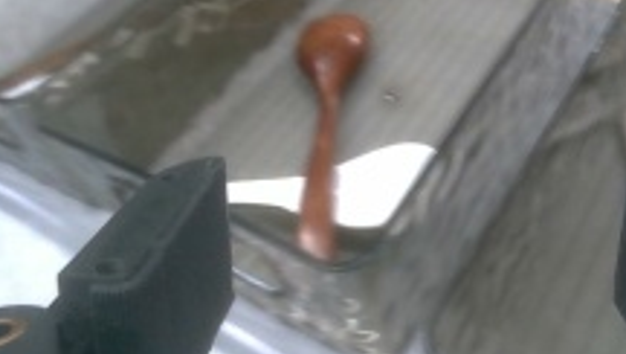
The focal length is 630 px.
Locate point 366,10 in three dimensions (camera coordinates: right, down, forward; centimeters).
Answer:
(3.3, -10.1, 37.6)

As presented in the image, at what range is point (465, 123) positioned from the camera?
203mm

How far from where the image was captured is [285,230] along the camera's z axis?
0.931 ft

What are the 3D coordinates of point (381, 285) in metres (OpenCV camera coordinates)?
(0.021, 0.033, 0.194)

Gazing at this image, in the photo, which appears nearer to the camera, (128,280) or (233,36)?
(128,280)

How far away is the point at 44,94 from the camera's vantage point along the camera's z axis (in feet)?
0.867

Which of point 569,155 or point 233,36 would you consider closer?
point 569,155

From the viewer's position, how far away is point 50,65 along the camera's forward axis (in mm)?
398

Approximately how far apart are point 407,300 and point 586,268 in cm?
7.7

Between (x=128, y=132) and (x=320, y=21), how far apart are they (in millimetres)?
118

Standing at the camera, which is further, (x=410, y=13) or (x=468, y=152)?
(x=410, y=13)

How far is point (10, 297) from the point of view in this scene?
0.299 meters

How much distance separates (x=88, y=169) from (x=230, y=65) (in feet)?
0.372

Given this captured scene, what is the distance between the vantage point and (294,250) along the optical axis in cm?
19.2

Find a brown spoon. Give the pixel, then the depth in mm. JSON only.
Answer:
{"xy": [326, 120], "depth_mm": 300}

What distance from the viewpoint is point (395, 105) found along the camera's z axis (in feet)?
1.046

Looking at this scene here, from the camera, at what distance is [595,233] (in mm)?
247

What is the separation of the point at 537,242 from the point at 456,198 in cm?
3.7
